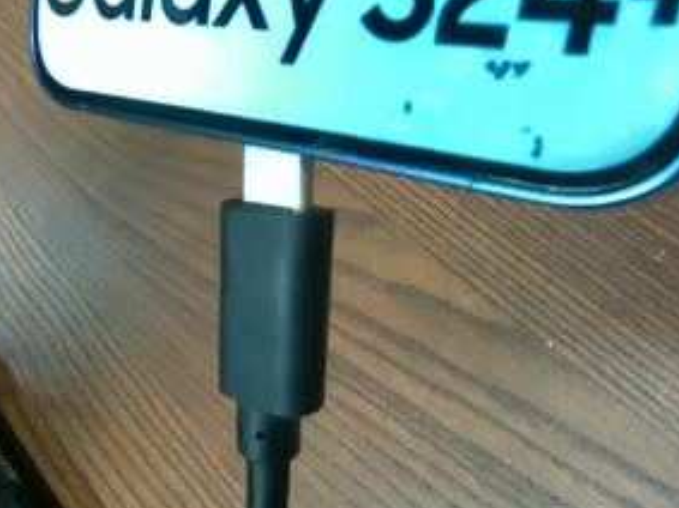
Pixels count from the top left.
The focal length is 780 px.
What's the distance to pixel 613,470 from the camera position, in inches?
9.4in from the camera.
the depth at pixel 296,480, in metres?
Roughly 0.296m from the viewpoint.
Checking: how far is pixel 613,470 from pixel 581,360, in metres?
It's about 0.035m.
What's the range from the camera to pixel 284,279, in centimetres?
I'd estimate 8.3cm.
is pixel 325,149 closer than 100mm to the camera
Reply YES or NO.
YES.
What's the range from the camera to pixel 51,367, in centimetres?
Somewhere near 38.6cm.
